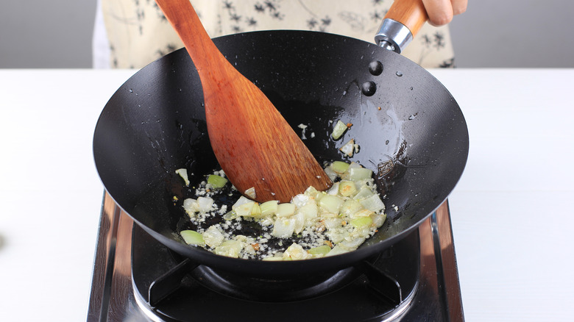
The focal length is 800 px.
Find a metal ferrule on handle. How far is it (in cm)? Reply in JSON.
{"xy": [393, 35], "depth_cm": 65.4}
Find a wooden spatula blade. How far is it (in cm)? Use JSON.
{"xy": [260, 145], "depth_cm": 67.8}
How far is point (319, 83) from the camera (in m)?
0.720
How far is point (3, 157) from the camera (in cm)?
71.4
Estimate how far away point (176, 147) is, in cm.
68.5
